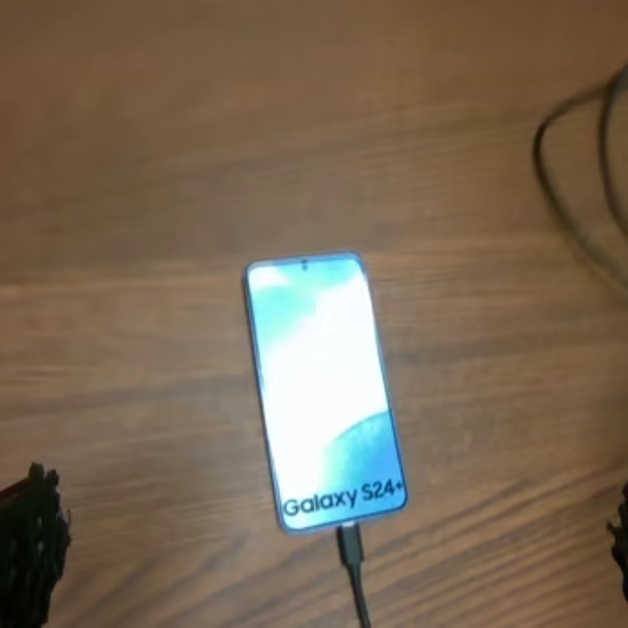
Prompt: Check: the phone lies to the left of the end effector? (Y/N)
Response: Y

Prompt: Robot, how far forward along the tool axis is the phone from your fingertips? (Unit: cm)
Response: 21.1

